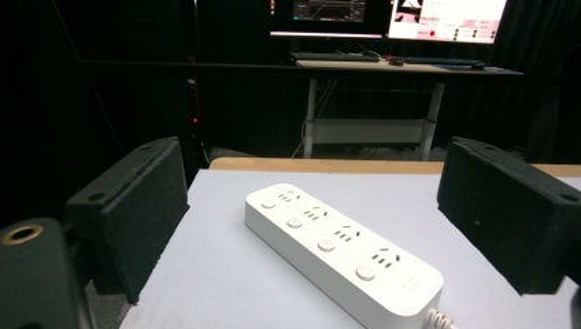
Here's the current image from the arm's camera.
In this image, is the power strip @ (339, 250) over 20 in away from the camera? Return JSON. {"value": false}
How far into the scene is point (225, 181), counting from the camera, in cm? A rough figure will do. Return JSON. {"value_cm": 44}
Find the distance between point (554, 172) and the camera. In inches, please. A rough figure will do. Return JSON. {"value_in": 22}
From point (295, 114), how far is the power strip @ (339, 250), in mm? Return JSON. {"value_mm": 1900}
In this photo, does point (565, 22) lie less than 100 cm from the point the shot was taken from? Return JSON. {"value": false}
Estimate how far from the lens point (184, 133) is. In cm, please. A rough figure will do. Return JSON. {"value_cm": 148}
